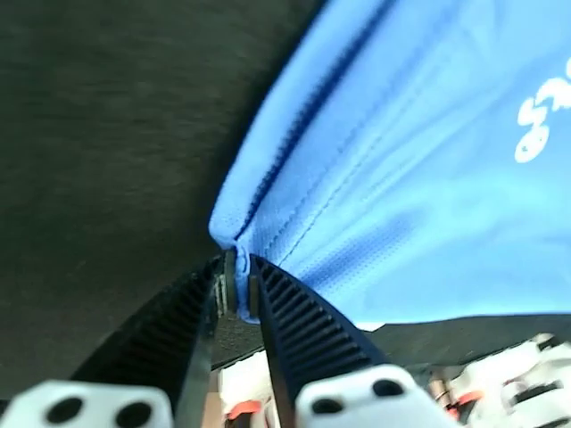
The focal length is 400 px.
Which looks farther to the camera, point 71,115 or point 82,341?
point 82,341

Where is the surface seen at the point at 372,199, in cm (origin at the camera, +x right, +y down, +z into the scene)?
(3.7, -0.3, 15.2)

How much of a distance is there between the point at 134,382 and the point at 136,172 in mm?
72

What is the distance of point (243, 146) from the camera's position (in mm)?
129

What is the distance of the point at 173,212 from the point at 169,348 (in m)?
0.067

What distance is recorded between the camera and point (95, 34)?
0.331ft

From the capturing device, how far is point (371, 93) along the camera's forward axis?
127 millimetres

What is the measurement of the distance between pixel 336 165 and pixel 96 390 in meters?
0.094

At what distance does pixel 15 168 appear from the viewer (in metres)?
0.126

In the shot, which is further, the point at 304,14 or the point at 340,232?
the point at 340,232

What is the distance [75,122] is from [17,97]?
15 millimetres

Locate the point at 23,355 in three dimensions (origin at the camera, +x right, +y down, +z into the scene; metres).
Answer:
(-0.131, 0.077, 0.211)

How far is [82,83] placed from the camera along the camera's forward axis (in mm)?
109

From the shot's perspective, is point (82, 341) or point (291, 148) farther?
point (82, 341)

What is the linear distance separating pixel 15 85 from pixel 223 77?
54 mm

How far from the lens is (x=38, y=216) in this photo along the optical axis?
0.464ft

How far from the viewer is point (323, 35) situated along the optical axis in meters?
0.115

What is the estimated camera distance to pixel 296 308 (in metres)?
0.106

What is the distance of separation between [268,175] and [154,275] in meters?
0.075

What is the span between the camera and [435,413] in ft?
0.238

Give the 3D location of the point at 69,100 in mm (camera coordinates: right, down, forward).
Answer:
(-57, -30, 112)
